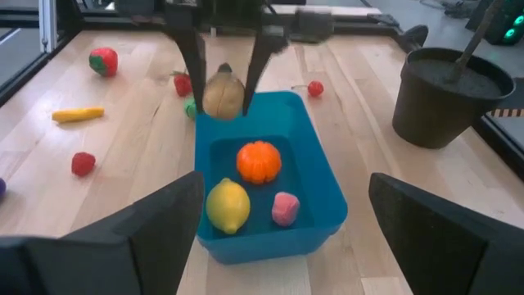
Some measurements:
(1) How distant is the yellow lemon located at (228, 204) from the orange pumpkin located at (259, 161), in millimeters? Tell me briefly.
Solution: It's about 67 mm.
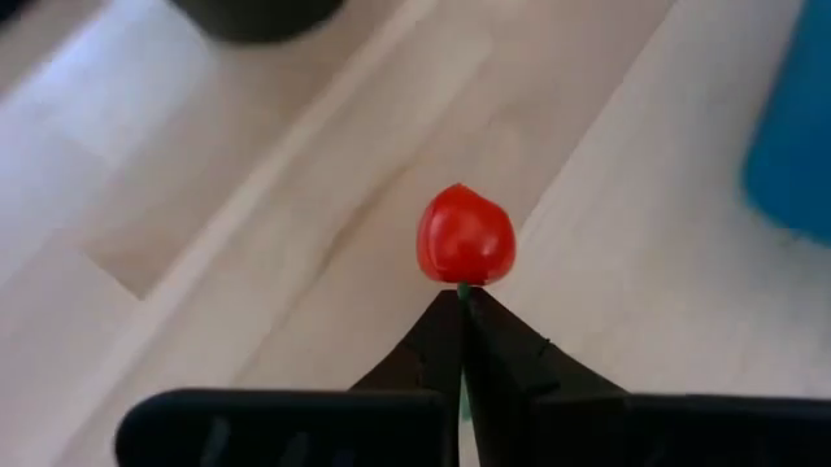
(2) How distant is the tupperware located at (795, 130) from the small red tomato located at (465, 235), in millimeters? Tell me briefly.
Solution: It's about 130 mm.
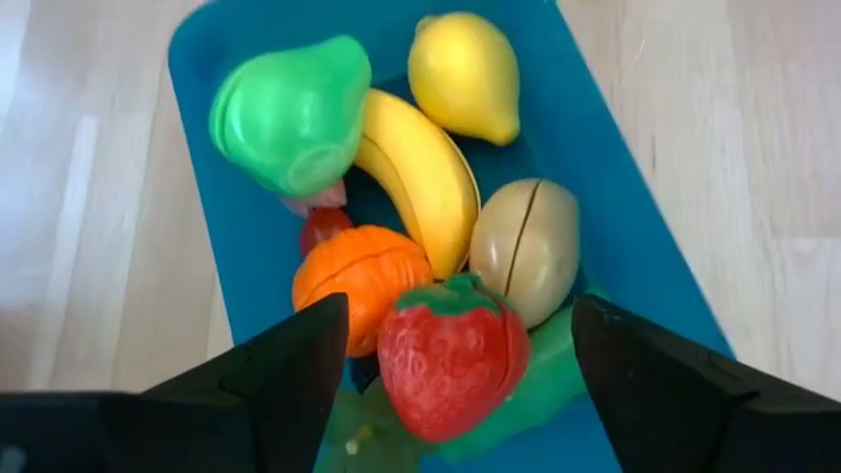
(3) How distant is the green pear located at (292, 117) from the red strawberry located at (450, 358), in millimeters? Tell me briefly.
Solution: It's about 87 mm.
